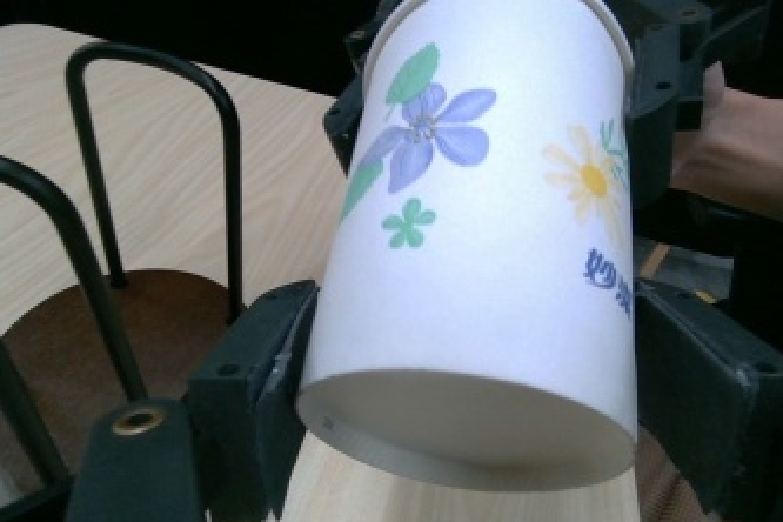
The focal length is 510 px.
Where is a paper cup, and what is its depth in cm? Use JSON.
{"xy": [466, 389], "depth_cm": 6.1}
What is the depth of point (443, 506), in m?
0.209
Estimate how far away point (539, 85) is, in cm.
7.7
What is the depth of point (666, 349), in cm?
7.4
